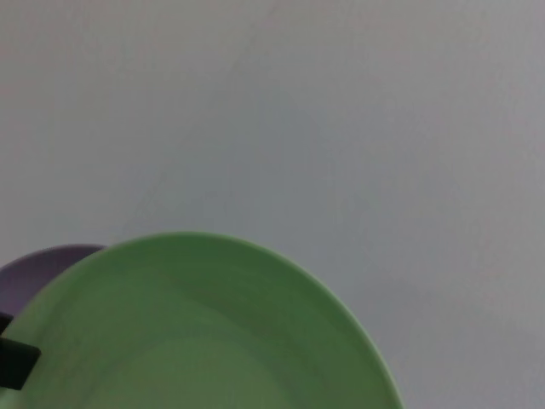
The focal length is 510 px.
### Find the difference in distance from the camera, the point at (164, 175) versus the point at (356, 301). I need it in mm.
99

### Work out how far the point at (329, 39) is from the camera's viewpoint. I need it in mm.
672

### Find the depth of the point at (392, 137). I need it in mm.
600

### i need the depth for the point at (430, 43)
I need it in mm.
641

